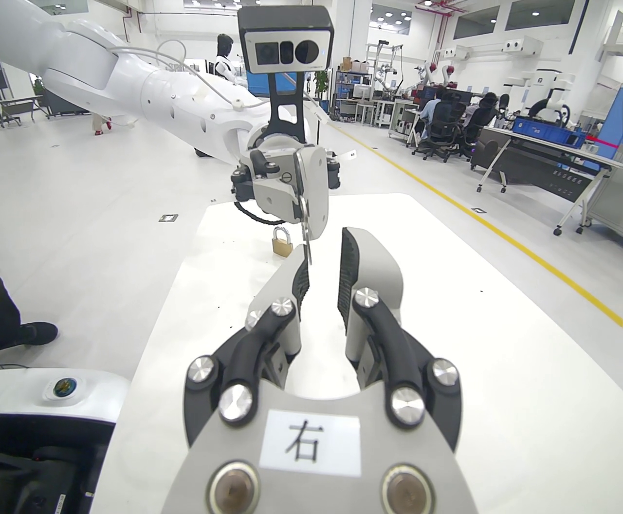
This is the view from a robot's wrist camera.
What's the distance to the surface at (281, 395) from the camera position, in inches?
2.5
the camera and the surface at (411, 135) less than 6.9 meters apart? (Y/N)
Y
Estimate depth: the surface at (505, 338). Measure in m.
0.309
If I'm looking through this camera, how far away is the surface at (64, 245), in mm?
1440
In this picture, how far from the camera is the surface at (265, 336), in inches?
3.1
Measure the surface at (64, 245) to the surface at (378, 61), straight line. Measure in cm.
709.5
